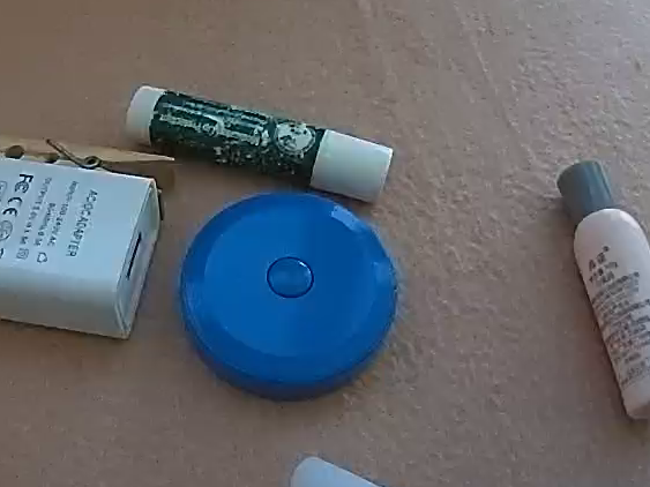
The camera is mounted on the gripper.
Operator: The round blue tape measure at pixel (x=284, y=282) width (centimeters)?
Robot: 4.9 centimeters
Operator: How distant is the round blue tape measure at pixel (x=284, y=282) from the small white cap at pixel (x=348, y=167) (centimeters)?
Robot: 3.8 centimeters
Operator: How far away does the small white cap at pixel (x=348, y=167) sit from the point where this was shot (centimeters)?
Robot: 17.6 centimeters
